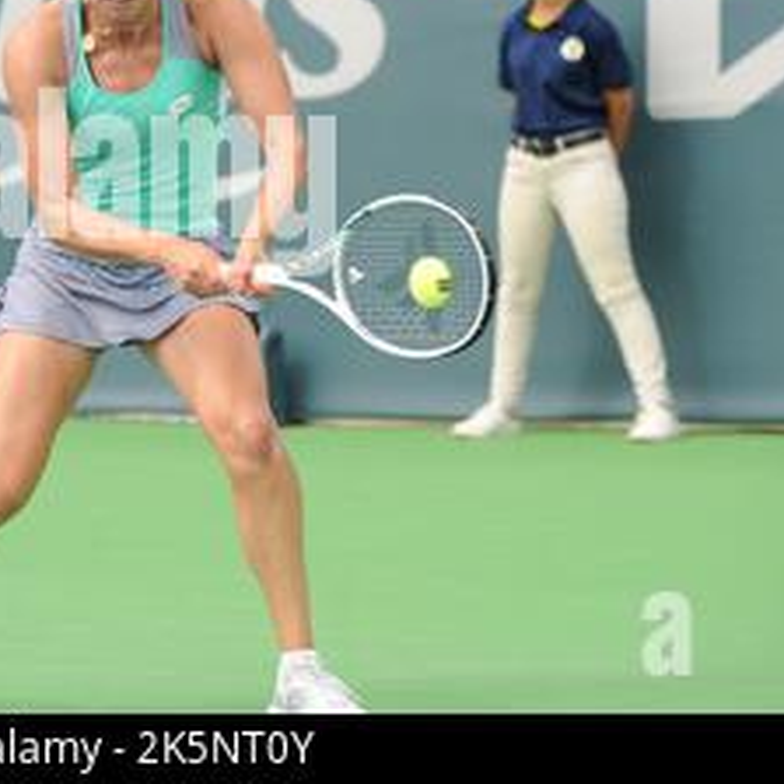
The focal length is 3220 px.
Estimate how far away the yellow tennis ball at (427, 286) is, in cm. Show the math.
Endpoints: (429, 255), (429, 310)
Physical span: about 11.2 cm
Span in the image = 310 - 255 = 55 px
Depth = focal length * physical span / span in the image = 3220 * 11.2 / 55 = 655.7 cm
